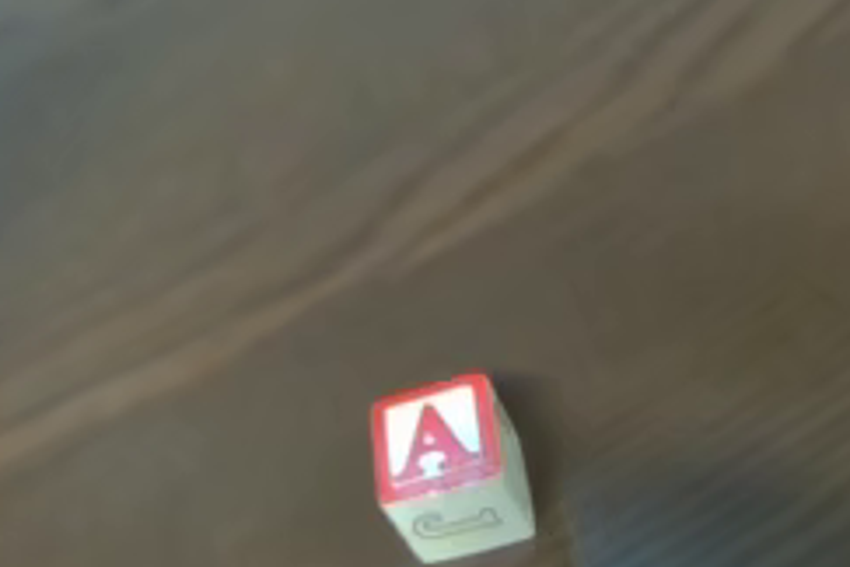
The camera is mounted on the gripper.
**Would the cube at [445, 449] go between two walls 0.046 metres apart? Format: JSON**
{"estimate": true}

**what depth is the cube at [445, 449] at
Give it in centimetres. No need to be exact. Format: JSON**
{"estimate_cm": 26}

